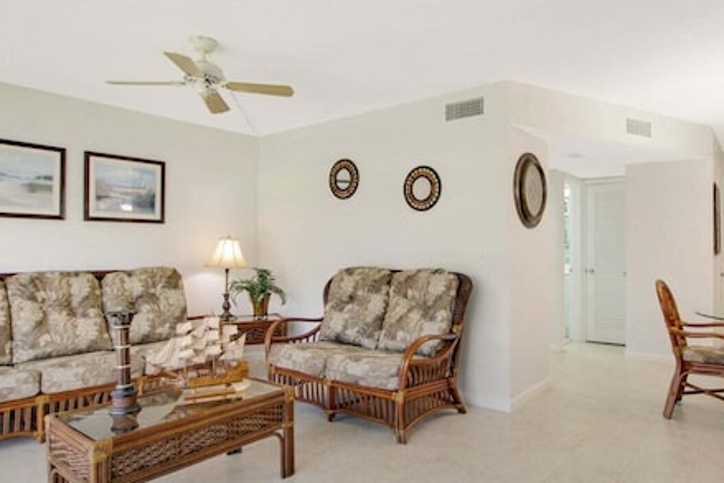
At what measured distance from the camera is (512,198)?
12.3 feet

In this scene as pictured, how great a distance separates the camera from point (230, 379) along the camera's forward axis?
275 centimetres

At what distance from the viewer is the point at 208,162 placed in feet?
17.4

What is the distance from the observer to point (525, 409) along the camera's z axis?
12.2 feet

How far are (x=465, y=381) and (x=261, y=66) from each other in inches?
111

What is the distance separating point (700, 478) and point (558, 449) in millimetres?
741

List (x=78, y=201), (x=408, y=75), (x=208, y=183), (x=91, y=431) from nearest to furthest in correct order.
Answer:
(x=91, y=431) → (x=408, y=75) → (x=78, y=201) → (x=208, y=183)

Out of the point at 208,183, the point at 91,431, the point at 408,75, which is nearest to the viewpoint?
the point at 91,431

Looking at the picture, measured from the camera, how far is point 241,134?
5.57m

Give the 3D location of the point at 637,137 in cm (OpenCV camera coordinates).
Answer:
(250, -94, 435)

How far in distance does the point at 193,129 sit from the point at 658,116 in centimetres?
453

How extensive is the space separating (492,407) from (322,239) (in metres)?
2.28

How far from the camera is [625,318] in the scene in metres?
5.61

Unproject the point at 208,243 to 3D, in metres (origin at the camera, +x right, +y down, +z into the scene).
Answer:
(-1.55, 0.02, 5.26)

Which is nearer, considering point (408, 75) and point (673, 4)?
point (673, 4)

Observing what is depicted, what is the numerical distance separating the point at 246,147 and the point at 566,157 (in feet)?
11.2

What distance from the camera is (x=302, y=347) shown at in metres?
3.84

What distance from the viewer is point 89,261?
4.46 meters

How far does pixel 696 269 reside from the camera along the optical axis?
4873mm

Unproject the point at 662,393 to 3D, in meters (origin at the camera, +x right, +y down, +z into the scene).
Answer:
(2.53, 1.28, 4.02)

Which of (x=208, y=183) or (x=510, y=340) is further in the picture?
(x=208, y=183)

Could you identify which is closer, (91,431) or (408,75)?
(91,431)

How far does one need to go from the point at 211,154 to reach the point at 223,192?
15.9 inches
